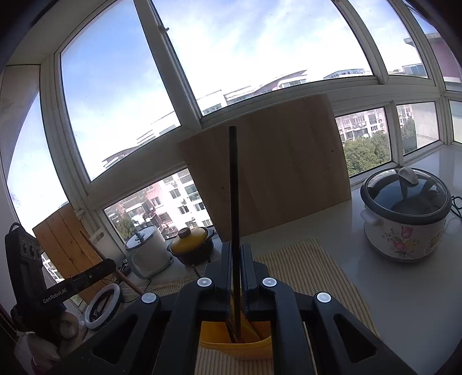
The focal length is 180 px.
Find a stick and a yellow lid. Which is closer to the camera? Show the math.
Stick: pixel (119, 274), depth: about 17.2 cm
Yellow lid: pixel (188, 240), depth: about 60.7 cm
Comparison: 17.2 < 60.7
Answer: stick
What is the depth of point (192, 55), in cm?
51.6
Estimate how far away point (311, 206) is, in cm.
61.7
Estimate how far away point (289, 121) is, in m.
0.523
